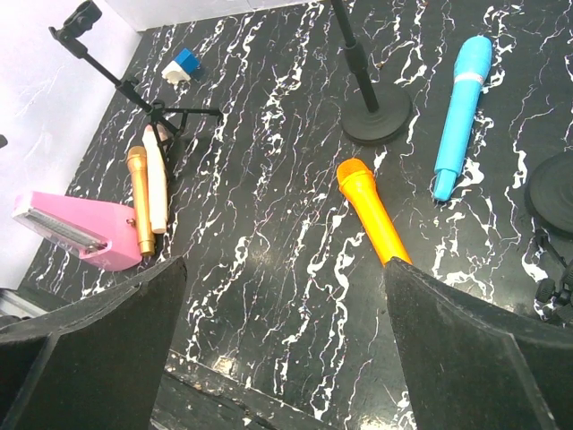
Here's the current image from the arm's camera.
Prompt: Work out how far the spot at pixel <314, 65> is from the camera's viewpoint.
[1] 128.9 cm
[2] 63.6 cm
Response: [2]

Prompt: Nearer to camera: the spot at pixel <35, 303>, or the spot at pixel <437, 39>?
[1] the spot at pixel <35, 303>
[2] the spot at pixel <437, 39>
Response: [2]

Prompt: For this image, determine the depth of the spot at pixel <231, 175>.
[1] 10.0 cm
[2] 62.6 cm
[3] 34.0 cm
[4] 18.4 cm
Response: [2]

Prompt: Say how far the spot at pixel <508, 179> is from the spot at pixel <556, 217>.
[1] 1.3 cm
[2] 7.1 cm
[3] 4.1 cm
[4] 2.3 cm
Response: [2]

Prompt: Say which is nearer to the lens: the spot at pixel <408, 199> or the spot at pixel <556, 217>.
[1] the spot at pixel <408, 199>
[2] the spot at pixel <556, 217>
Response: [2]

